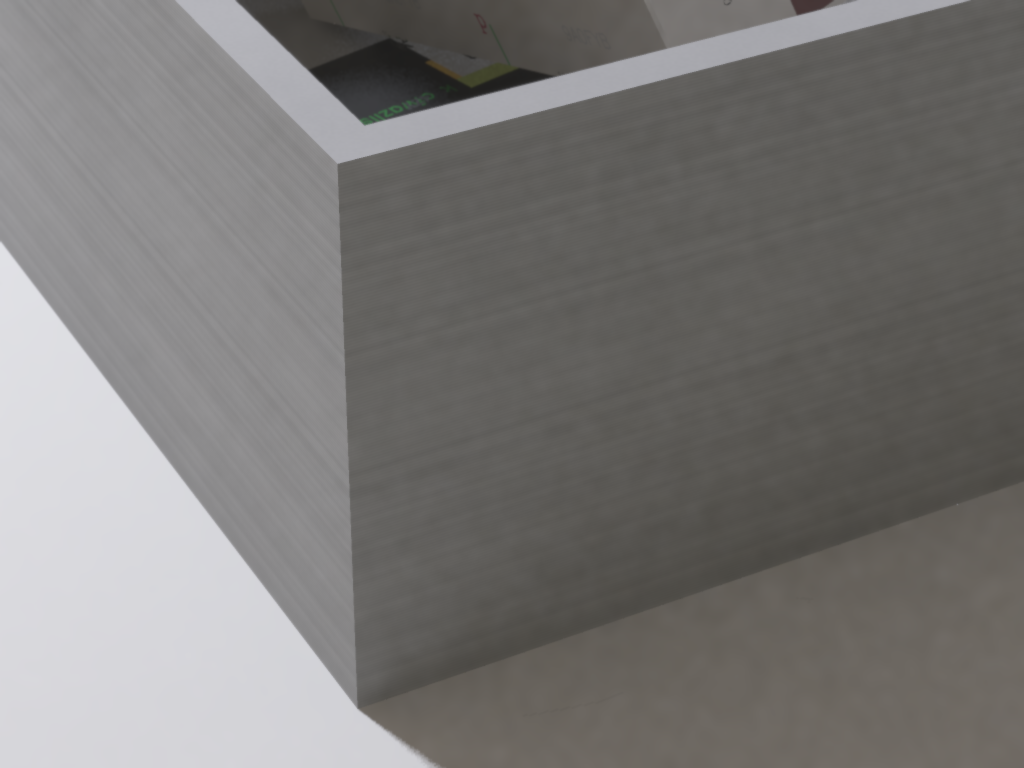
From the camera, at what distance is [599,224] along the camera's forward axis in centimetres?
52.6

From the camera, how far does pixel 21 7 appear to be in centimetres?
63.3

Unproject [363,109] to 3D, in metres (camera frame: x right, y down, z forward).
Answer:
(-0.037, -0.069, 0.731)

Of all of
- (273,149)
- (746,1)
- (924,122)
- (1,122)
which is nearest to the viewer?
(273,149)

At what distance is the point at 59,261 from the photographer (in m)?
0.660

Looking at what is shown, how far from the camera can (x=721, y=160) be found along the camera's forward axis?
532 mm

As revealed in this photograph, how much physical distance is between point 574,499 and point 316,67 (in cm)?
22.7

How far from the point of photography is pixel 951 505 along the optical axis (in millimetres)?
612

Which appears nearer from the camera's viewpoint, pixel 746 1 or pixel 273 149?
pixel 273 149

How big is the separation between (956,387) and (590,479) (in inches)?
3.41

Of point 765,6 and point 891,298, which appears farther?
point 765,6

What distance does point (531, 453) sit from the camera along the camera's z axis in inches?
21.49

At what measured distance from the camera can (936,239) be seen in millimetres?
570

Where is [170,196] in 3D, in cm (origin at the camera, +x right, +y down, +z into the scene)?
(-6.8, -3.7, 57.6)

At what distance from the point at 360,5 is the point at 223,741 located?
26.6cm

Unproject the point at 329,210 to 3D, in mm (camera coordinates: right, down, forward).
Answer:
(-31, -30, 500)

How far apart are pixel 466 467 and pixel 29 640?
0.100 meters

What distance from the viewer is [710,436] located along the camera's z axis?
0.567m

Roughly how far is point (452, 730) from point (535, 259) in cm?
9.5

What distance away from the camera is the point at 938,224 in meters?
0.568

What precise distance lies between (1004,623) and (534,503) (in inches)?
3.98

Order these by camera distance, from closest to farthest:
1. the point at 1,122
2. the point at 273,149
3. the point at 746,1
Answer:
1. the point at 273,149
2. the point at 746,1
3. the point at 1,122

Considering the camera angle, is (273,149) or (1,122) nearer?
(273,149)
